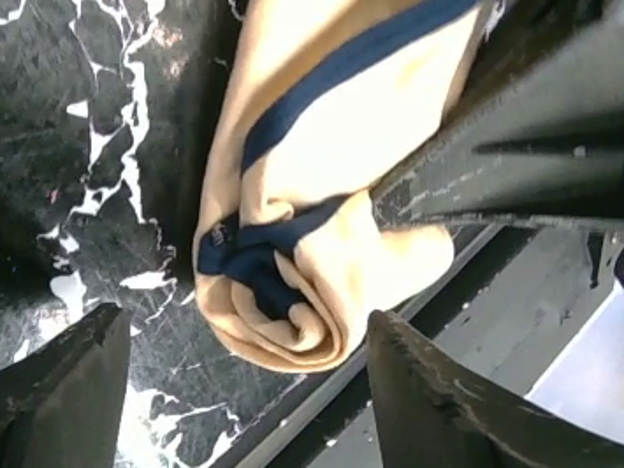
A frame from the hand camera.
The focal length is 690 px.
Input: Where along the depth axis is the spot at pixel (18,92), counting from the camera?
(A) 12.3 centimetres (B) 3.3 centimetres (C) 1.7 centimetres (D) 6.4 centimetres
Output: A
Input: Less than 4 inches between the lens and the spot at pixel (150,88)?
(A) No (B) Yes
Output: A
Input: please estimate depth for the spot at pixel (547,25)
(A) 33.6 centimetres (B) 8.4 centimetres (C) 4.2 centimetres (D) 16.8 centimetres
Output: D
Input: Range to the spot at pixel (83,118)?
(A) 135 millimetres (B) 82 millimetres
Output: A
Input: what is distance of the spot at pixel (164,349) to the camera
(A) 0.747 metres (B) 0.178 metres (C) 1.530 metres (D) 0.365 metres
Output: B
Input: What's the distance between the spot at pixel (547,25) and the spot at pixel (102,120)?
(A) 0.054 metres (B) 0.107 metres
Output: B
